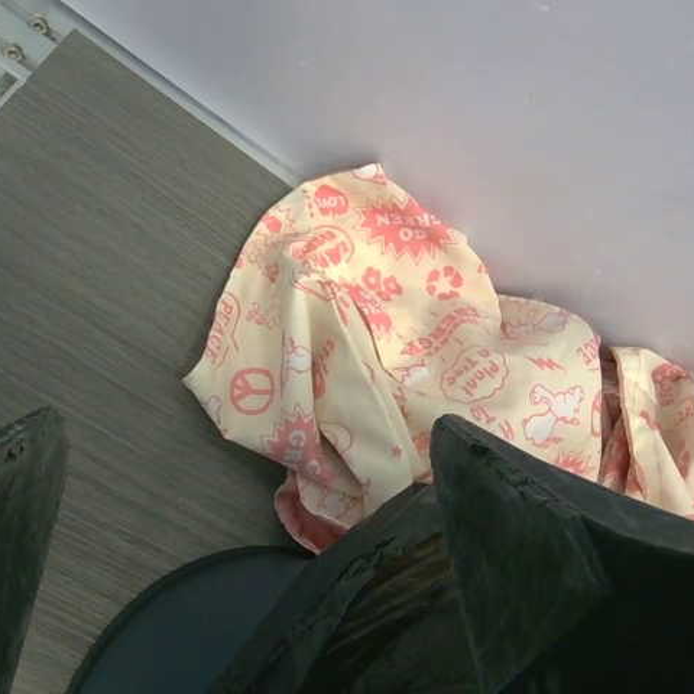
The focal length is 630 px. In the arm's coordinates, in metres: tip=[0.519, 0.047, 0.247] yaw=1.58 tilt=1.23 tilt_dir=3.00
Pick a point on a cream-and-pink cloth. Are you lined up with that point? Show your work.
Cream-and-pink cloth: at (408, 340)
Where the gripper would land if lowered vertically: (90, 502)
Offset right in the picture ≈ 0.193 m
Offset up in the picture ≈ 0.110 m
Picture right, in the arm's axes = (cos(yaw), sin(yaw)) = (cos(1.58), sin(1.58)) = (-0.009, 1.000)
Picture up, in the arm's axes = (-sin(yaw), cos(yaw)) = (-1.000, -0.009)
Move = offset right * picture right + offset up * picture up = 0.193 * (-0.009, 1.000) + 0.110 * (-1.000, -0.009) = (-0.112, 0.192) m
New position = tip + move = (0.519, 0.047) + (-0.112, 0.192) = (0.407, 0.239) m
Length of the move = sqrt((-0.112)^2 + 0.192^2) = 0.222 m
Lined up (within 0.02 m)? 0.222 >= 0.02, so no
